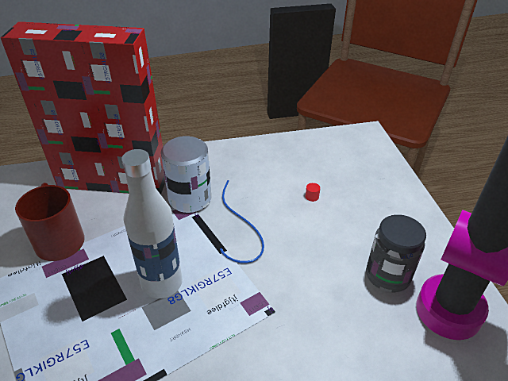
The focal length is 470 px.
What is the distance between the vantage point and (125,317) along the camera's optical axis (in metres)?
0.635

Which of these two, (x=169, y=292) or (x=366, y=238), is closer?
(x=169, y=292)

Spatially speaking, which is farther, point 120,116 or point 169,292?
point 120,116

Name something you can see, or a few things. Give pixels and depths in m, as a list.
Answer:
- mug [55,229]: 0.667 m
- box [87,100]: 0.692 m

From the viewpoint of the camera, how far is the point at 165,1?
2.592 meters

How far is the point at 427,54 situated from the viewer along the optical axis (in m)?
1.639

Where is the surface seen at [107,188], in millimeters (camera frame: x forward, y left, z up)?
(814, 256, 3)

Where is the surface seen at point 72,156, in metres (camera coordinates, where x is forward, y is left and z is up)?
(0.772, 0.301, 0.056)

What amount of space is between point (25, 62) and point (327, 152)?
54.1cm

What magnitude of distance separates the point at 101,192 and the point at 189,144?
7.82 inches

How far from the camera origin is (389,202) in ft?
2.648

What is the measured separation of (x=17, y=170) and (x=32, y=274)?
0.263m

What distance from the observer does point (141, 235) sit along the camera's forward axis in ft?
1.861

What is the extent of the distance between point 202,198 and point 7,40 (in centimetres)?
35.8

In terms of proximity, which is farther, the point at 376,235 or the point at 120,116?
the point at 120,116

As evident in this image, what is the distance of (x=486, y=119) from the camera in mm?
2324

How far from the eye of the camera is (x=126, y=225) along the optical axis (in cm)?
57.1

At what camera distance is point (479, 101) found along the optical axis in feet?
8.032
